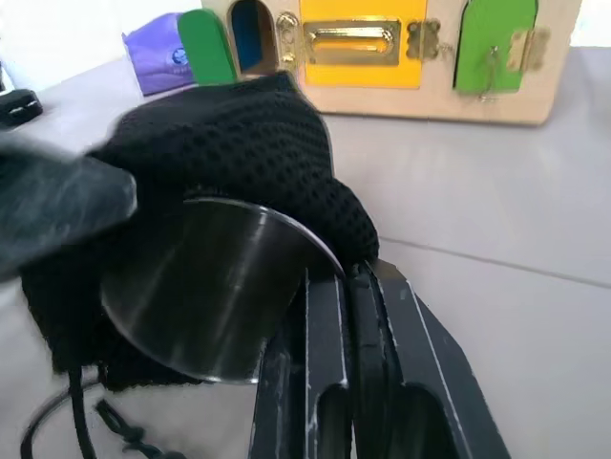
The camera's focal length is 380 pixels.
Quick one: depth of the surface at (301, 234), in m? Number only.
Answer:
0.085
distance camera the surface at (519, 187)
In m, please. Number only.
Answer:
0.249
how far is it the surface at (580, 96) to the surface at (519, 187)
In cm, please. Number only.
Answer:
16.2
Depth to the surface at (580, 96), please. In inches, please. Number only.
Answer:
13.1
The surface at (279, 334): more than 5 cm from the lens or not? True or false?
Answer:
true
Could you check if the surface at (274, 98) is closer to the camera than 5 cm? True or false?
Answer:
false
